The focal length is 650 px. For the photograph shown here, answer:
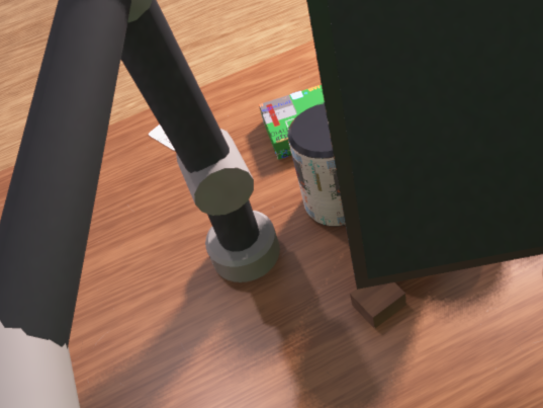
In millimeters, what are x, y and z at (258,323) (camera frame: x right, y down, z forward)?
(-12, 113, 613)

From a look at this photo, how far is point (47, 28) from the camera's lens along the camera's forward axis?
2.36 meters

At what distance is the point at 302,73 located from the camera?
0.84 meters

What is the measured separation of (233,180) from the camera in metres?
0.55

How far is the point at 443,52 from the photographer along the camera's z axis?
31.2 cm

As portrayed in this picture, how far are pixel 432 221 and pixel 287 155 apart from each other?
1.157 ft

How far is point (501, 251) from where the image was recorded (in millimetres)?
442

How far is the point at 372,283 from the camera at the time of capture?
1.505 ft

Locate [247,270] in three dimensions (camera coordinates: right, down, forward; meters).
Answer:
(-0.023, 0.065, 0.628)

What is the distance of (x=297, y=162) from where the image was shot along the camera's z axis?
615mm

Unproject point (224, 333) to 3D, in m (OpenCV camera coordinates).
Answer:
(-0.044, 0.122, 0.613)

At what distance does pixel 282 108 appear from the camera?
76.2 centimetres

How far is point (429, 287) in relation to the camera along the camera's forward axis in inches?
23.66
